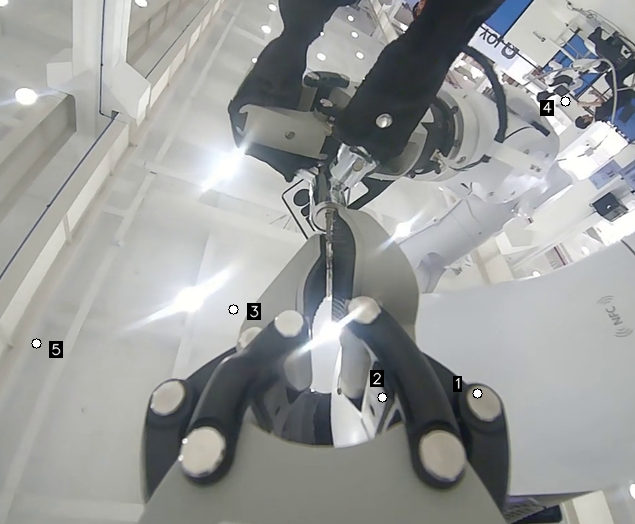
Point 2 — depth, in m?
0.08 metres
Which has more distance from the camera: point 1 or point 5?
point 5
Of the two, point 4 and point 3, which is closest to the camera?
point 4
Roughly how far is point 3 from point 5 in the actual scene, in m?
1.74 metres
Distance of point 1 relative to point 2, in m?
0.02 metres
